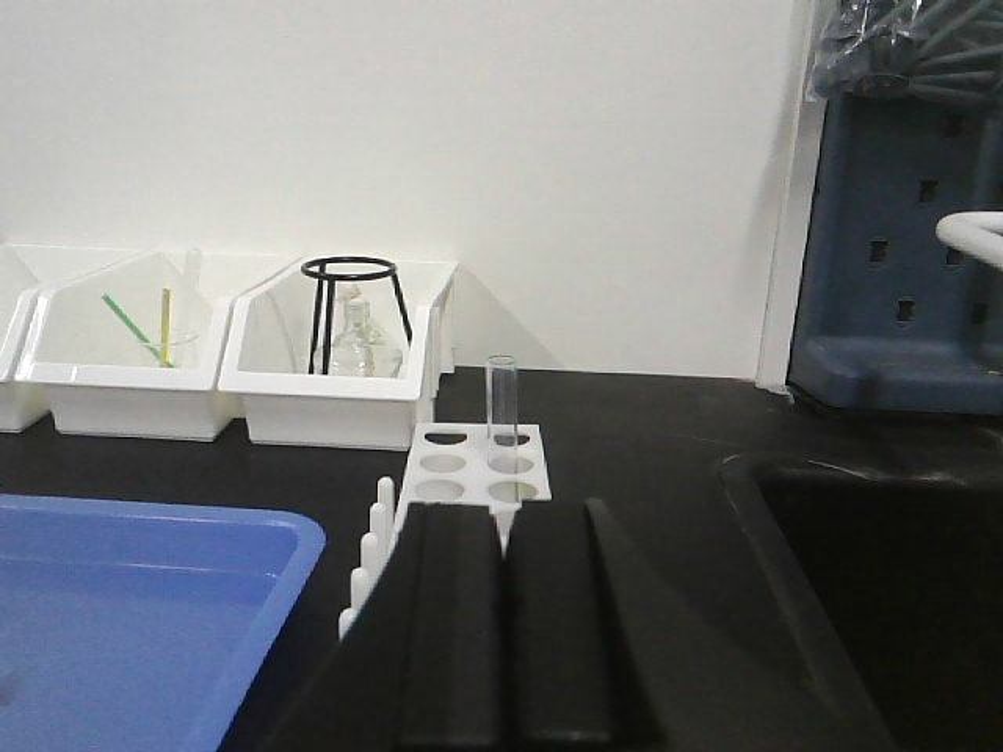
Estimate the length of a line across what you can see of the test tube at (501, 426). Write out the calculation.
Real size: about 5.8 cm
Edges: (500, 356), (503, 472)
Apparent size = sqrt((503 - 500)^2 + (472 - 356)^2) = 116 px
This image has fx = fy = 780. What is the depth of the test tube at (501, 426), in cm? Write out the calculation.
Distance from the camera = focal length * real size / apparent size = 780 * 5.8 / 116 = 39.0 cm
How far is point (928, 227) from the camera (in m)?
0.72
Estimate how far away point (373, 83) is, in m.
0.74
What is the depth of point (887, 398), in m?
0.68
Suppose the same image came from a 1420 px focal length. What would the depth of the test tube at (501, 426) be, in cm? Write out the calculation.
Distance from the camera = focal length * real size / apparent size = 1420 * 5.8 / 116 = 71.0 cm
